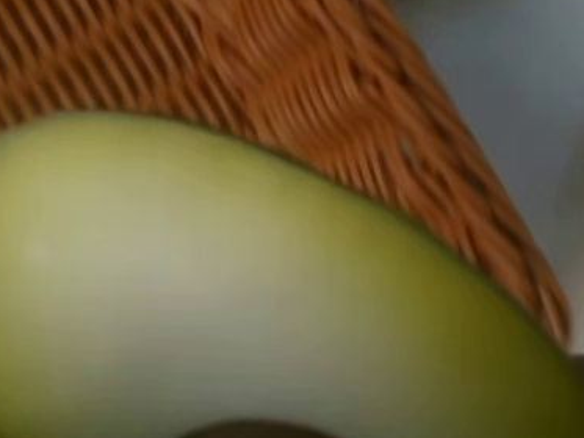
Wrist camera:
The distance between the lens and point (583, 136) is 30.2 centimeters.
Looking through the camera, point (61, 357) is about 8.4 centimeters away.
The depth at point (292, 75) is 23.8 centimeters.
Depth-wise, of point (154, 324) and point (508, 94), the nearer is point (154, 324).
